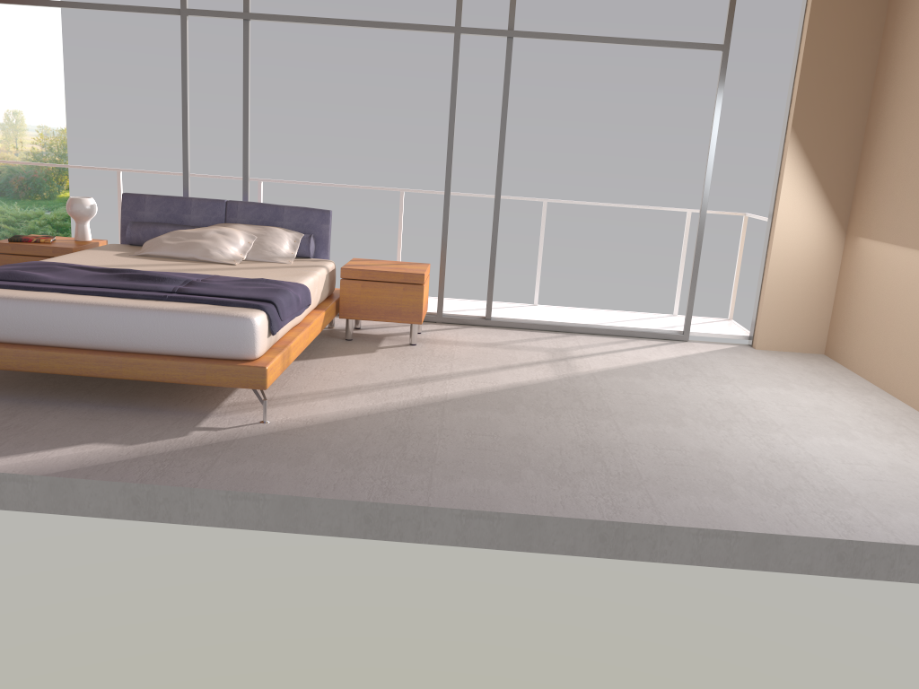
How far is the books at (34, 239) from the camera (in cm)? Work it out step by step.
Edges: (7, 238), (55, 239)
Real size ≈ 37.1 cm
Apparent size = sqrt((55 - 7)^2 + (239 - 238)^2) = 48 px
Focal length ≈ 800 px
Depth = focal length * real size / apparent size = 800 * 37.1 / 48 = 618.3 cm
